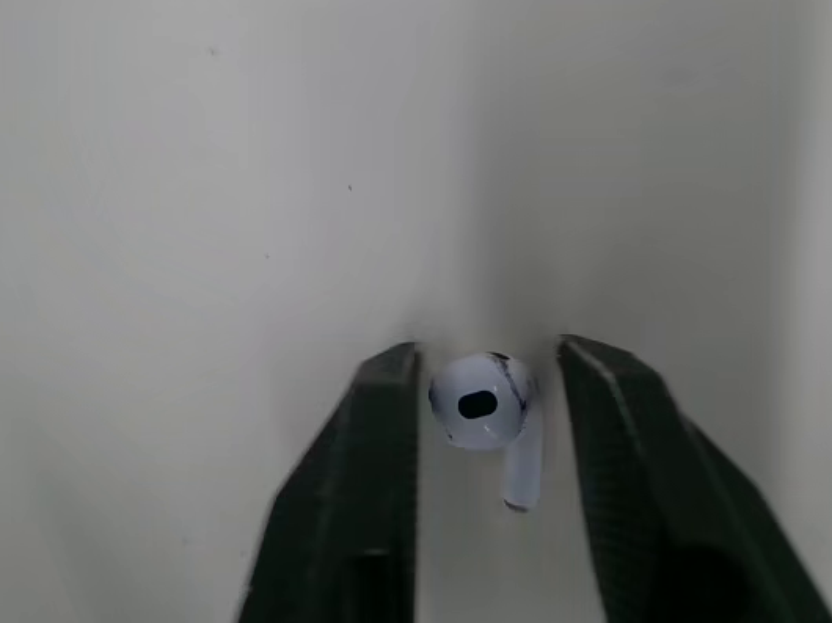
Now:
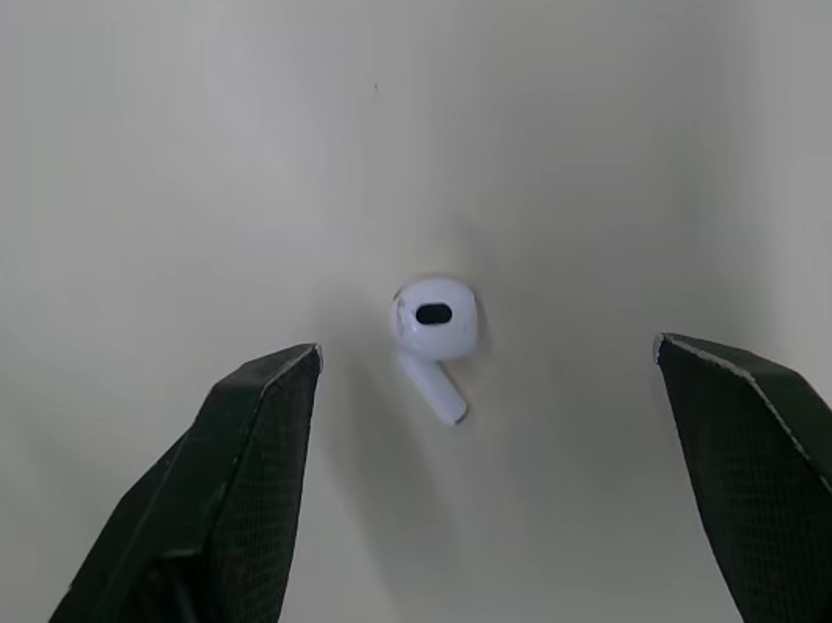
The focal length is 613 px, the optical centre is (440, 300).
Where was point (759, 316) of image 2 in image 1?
hidden
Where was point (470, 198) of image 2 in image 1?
[453, 296]
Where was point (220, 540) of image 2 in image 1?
on the gripper
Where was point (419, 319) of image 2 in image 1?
moved
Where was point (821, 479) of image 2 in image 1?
on the gripper
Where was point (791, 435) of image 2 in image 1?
on the gripper
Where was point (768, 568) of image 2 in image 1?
on the gripper
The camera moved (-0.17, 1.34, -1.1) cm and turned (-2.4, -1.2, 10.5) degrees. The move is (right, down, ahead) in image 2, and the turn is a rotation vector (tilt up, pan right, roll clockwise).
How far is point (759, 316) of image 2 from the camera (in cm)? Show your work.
In image 1: hidden, so can't triangulate
Depth ~ 12.2 cm
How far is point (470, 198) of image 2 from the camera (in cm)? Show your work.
In image 1: (453, 296)
Lens distortion: small
Without the rotation = (453, 296) rotated by (2.4, 1.2, -10.5) degrees = (463, 267)
Disparity in y = 267 - 198 = 69 px
Pixels from centre = 267 - 300 = -33 px
Depth = (focal length * move down - pixels from centre * move ahead) / disparity = (613 * 1.34 - (-33) * (-1.1)) / 69 = (821.42 - 36.3) / 69 = 785.12 / 69 = 11.4 cm
